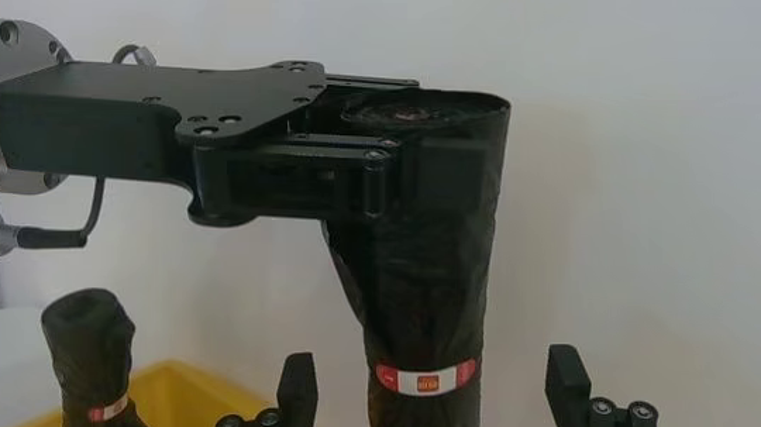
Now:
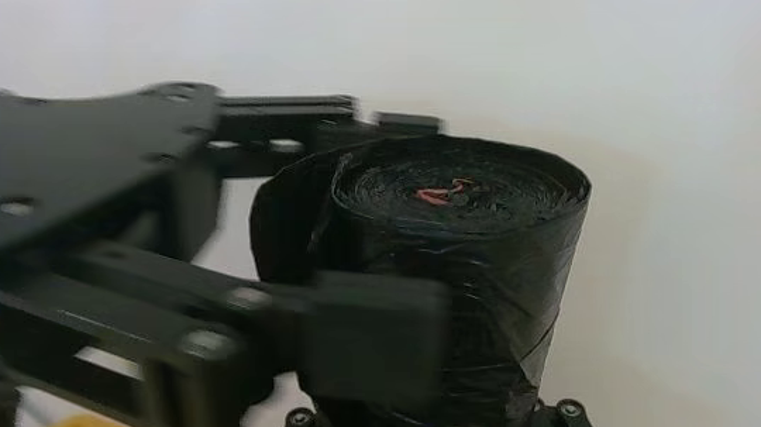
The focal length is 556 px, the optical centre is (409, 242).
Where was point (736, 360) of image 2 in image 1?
[709, 268]
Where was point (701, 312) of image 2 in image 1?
[681, 232]
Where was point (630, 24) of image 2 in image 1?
[624, 11]
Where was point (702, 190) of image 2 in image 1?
[680, 136]
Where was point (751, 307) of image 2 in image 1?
[719, 225]
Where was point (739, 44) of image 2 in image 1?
[703, 23]
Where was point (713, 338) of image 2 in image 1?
[692, 252]
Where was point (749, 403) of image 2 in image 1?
[719, 303]
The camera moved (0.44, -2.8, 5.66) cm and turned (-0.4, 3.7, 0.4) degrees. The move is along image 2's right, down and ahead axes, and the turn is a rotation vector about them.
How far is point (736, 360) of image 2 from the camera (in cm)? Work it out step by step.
Match in image 1: (709, 268)
Lens distortion: small
Without the rotation = (709, 268) rotated by (0.4, -3.7, -0.4) degrees = (664, 261)
Parallax in y = 261 - 360 = -99 px
Pixels from centre = 261 - 242 = 19 px
Depth = (focal length · move down - pixels from centre · move ahead) / parallax = (556 · (-2.8) - 19 · 5.66) / (-99) = (-1556.8 - 107.54) / (-99) = -1664.34 / (-99) = 16.8 cm
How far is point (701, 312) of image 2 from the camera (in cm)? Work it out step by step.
Match in image 1: (681, 232)
Lens distortion: small
Without the rotation = (681, 232) rotated by (0.4, -3.7, -0.4) degrees = (638, 227)
Parallax in y = 227 - 312 = -85 px
Pixels from centre = 227 - 242 = -15 px
Depth = (focal length · move down - pixels from centre · move ahead) / parallax = (556 · (-2.8) - (-15) · 5.66) / (-85) = (-1556.8 - (-84.9)) / (-85) = -1471.9 / (-85) = 17.3 cm
